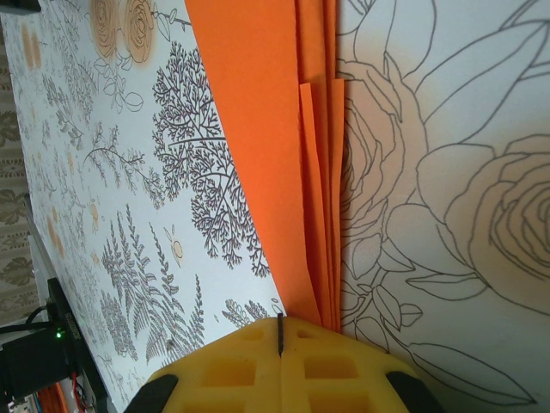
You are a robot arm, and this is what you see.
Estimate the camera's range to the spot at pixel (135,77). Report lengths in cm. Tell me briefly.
The estimated depth of the spot at pixel (135,77) from the camera is 14.2 centimetres.
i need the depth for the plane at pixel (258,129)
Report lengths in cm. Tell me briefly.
The camera sees the plane at pixel (258,129) at a depth of 8.4 centimetres.
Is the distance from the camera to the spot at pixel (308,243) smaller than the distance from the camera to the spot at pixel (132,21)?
Yep.
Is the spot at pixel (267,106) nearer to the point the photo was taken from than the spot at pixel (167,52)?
Yep.
